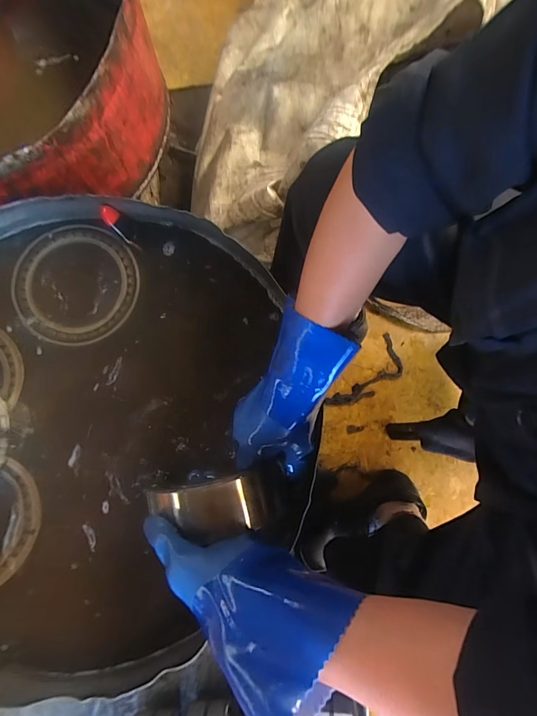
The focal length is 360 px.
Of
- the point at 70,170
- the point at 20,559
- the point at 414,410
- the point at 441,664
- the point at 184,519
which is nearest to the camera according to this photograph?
the point at 441,664

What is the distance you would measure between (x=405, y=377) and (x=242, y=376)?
457 millimetres

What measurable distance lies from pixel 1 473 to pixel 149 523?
0.24 metres

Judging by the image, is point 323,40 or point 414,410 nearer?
point 323,40

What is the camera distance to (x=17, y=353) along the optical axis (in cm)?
48.8

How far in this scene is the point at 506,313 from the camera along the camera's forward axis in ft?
0.75

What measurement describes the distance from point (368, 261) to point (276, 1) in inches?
31.31

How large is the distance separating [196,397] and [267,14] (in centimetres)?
84.1

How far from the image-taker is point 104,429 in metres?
0.46

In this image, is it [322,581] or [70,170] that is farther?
[70,170]

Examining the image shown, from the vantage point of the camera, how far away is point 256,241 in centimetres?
72.5

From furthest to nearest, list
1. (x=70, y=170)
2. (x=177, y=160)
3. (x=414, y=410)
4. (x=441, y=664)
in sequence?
(x=177, y=160) > (x=414, y=410) > (x=70, y=170) > (x=441, y=664)

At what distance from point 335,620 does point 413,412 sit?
1.821 ft

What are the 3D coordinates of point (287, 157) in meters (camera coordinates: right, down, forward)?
(0.036, -0.372, 0.661)

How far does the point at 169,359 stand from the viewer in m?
0.48

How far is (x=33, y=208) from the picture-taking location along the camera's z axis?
47.5 cm

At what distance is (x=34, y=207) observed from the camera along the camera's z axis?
0.47m

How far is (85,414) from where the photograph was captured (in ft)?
1.54

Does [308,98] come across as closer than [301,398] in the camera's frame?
No

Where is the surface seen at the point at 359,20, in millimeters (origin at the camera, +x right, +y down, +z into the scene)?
(146, -539, 564)

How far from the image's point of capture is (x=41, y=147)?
0.47 metres

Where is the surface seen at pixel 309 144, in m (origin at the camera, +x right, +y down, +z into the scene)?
(0.062, -0.320, 0.533)

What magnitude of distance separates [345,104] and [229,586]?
23.81 inches
